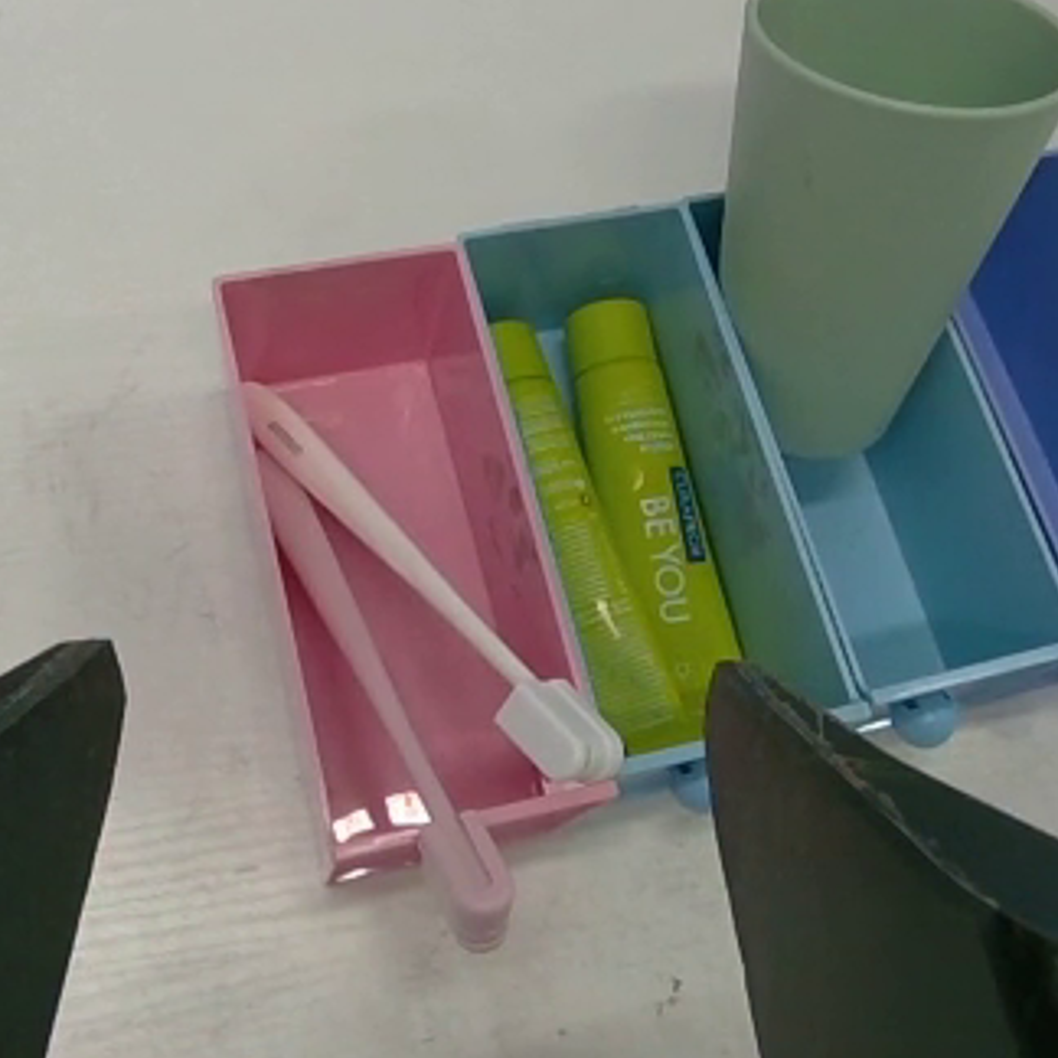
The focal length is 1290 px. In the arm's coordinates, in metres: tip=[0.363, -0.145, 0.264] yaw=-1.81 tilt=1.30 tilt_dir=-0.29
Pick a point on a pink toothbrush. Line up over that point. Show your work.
Pink toothbrush: at (462, 853)
Where the gripper would land: (289, 922)
Offset right in the image ≈ 0.034 m
Offset up in the image ≈ 0.007 m
Image right, in the arm's axes = (cos(yaw), sin(yaw)) = (cos(-1.81), sin(-1.81)) = (-0.237, -0.972)
Image up, in the arm's axes = (-sin(yaw), cos(yaw)) = (0.972, -0.237)
Move = offset right · image right + offset up · image up = 0.034 · (-0.237, -0.972) + 0.007 · (0.972, -0.237) = (-0.001, -0.035) m
Goal = tip + move = (0.363, -0.145) + (-0.001, -0.035) = (0.362, -0.180) m
Distance to move = √((-0.001)² + (-0.035)²) = 0.035 m
Already lined up (within 0.02 m)? 0.035 ≥ 0.02, so no
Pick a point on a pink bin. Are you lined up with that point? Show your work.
Pink bin: at (373, 341)
Where the gripper would land: (289, 922)
Offset right in the image ≈ 0.014 m
Offset up in the image ≈ 0.178 m
Image right, in the arm's axes = (cos(yaw), sin(yaw)) = (cos(-1.81), sin(-1.81)) = (-0.237, -0.972)
Image up, in the arm's axes = (-sin(yaw), cos(yaw)) = (0.972, -0.237)
Move = offset right · image right + offset up · image up = 0.014 · (-0.237, -0.972) + 0.178 · (0.972, -0.237) = (0.170, -0.056) m
Goal = tip + move = (0.363, -0.145) + (0.170, -0.056) = (0.533, -0.201) m
Distance to move = √(0.170² + (-0.056)²) = 0.179 m
Lined up (within 0.02 m)? 0.179 ≥ 0.02, so no
